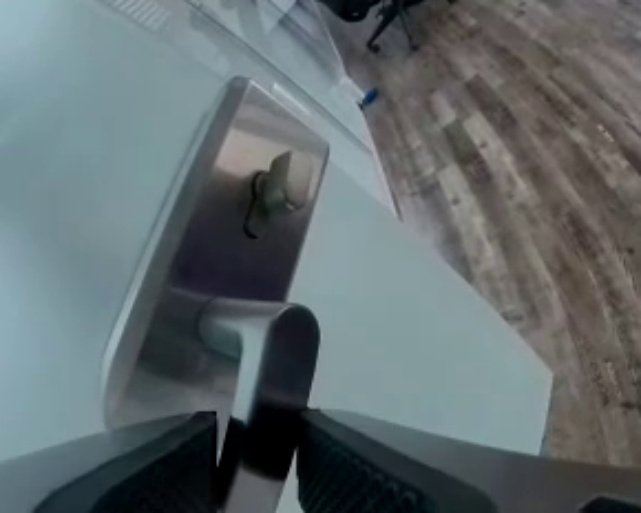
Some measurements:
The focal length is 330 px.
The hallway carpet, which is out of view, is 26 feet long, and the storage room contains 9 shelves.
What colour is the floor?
The floor is a mix of brown and grey.
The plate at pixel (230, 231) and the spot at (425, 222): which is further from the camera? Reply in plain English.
My answer is the spot at (425, 222).
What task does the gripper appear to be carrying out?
The gripper appears to be grasping a lever handle to operate a door.
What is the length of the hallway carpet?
The hallway carpet is 26 feet long.
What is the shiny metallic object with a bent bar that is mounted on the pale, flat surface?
A door handle
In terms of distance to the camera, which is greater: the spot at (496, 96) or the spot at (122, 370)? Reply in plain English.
the spot at (496, 96)
